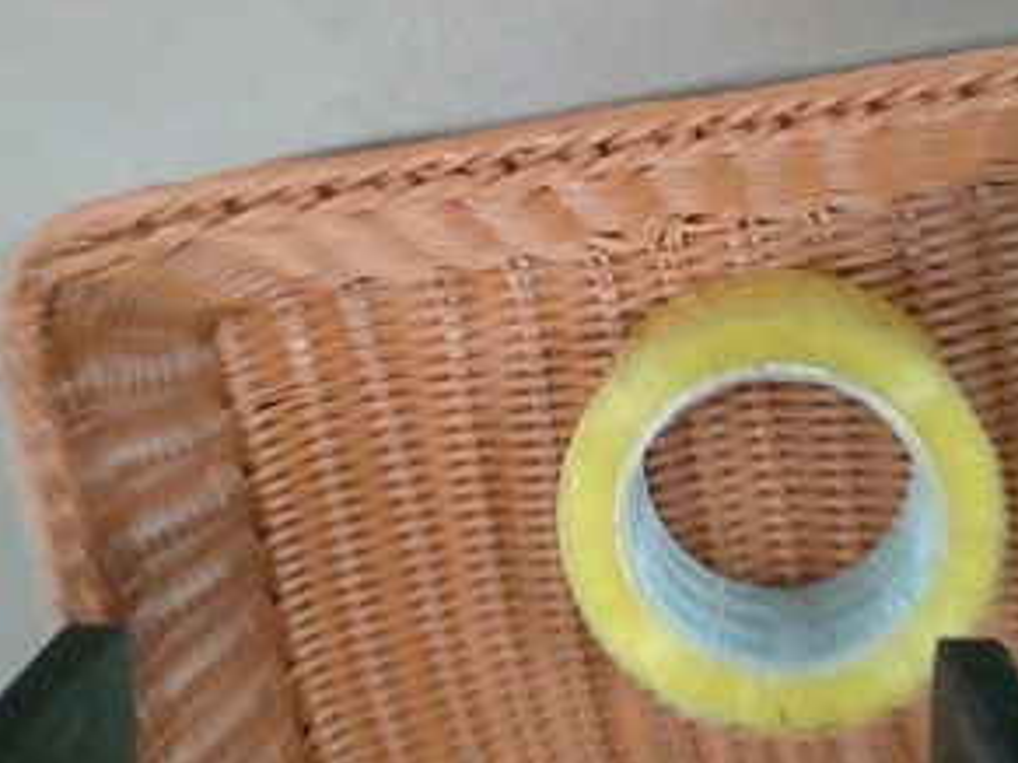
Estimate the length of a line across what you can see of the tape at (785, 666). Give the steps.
Real size ~ 11.4 cm
Edge pixels: (633, 678), (928, 341)
Size in the image = sqrt((928 - 633)**2 + (678 - 341)**2) = 448 px
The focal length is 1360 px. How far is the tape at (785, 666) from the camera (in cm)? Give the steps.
Distance from the camera = focal length * real size / size in the image = 1360 * 11.4 / 448 = 34.6 cm
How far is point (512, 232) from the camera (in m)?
0.363
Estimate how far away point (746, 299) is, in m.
0.340
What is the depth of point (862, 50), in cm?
36.8
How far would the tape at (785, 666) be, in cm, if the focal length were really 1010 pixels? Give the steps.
Distance from the camera = focal length * real size / size in the image = 1010 * 11.4 / 448 = 25.7 cm
